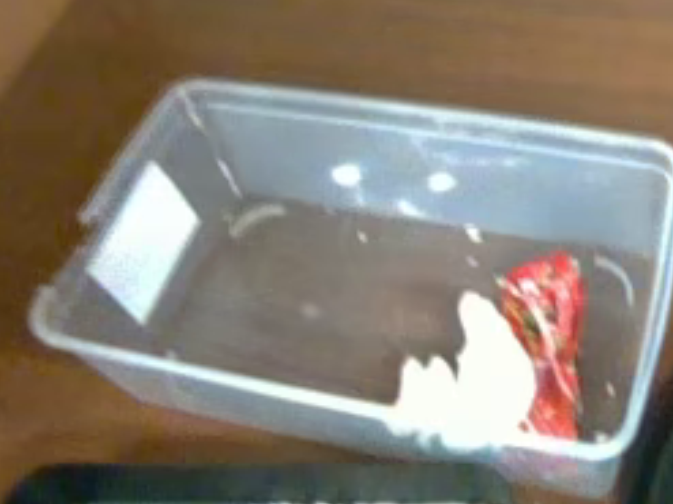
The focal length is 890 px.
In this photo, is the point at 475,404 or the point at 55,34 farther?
the point at 55,34

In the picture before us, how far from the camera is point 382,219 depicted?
0.60m

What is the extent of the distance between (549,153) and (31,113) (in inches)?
17.18

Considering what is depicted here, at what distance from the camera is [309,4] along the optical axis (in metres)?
0.75

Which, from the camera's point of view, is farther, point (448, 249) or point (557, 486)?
point (448, 249)

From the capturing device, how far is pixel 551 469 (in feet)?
1.34

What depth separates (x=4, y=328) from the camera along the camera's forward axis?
24.77 inches

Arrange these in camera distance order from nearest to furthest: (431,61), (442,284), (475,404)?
(475,404)
(442,284)
(431,61)

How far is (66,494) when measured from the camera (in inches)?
20.73

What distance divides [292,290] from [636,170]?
0.766 feet

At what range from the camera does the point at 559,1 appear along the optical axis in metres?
0.68

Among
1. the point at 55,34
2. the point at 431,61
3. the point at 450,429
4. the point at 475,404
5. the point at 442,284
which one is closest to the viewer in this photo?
the point at 450,429

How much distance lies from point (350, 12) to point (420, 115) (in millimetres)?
251

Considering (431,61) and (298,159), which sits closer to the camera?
(298,159)

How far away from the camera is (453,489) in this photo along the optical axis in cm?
47.1

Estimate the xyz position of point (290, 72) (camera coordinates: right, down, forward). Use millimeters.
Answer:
(-32, -138, 706)

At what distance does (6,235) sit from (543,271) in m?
0.38

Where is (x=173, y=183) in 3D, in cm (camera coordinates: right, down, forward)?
(-9.6, -4.2, 57.9)

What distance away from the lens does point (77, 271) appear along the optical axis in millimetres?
521

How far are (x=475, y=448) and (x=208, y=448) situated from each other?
18.3 centimetres

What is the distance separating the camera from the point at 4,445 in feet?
1.90

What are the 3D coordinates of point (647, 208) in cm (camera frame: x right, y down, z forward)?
(17.8, -2.5, 48.9)

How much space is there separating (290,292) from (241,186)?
9.2cm
